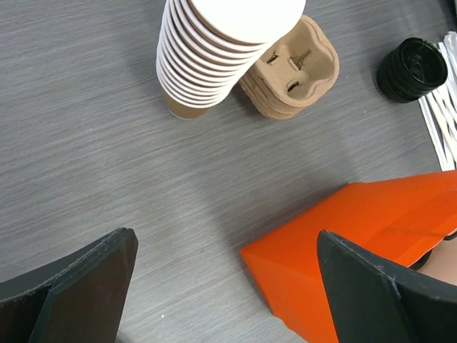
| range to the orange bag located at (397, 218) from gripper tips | 7.1 in |
